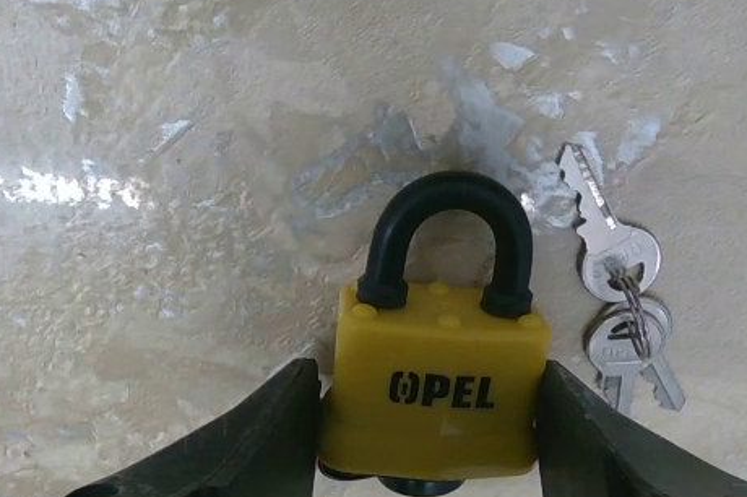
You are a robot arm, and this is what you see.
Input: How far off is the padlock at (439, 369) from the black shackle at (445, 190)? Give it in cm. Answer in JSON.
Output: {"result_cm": 3.5}
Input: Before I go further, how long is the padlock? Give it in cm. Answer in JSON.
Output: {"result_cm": 7.0}
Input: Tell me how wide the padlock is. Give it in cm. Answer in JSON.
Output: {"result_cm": 4.3}
